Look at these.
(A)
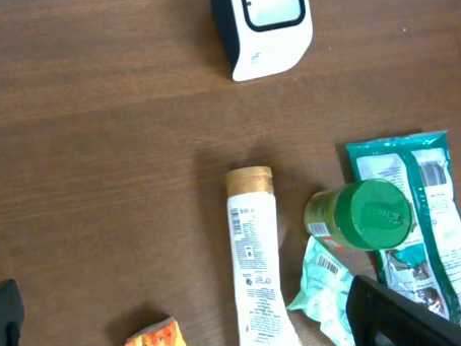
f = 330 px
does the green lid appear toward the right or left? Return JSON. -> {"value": "right"}
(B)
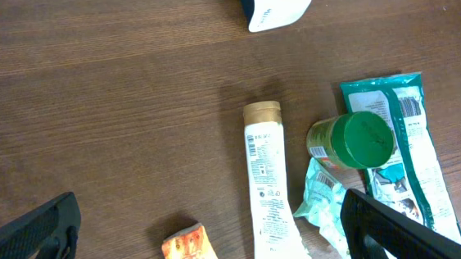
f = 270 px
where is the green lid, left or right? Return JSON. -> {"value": "right"}
